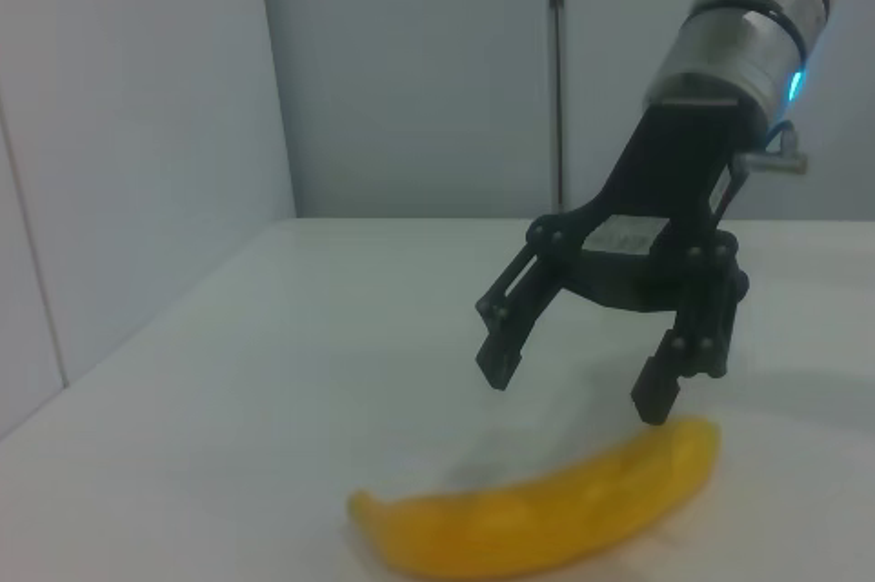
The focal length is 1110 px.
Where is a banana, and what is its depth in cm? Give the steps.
Pixel: (535, 526)
Opposite edges: (373, 548), (710, 473)
Apparent size = sqrt((710 - 373)**2 + (548 - 473)**2) = 345 px
Real size ~ 16.0 cm
Depth = focal length * real size / apparent size = 1110 * 16.0 / 345 = 51.5 cm
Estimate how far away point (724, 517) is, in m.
0.494
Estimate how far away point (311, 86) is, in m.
0.955
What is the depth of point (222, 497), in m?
0.554
